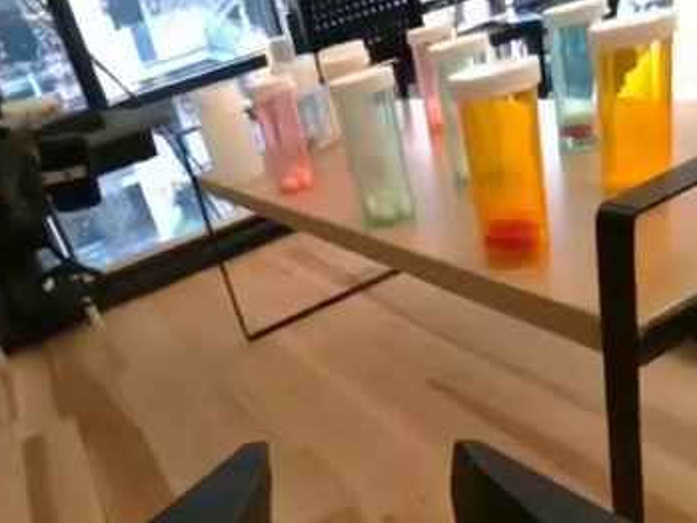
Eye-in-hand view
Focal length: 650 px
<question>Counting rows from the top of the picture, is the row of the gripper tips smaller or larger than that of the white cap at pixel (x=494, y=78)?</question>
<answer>Larger.</answer>
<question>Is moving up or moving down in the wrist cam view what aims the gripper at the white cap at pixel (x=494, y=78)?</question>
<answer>Up.</answer>
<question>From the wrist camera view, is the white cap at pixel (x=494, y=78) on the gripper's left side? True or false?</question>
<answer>False.</answer>
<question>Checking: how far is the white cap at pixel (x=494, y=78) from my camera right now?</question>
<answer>Around 7.4 inches.</answer>
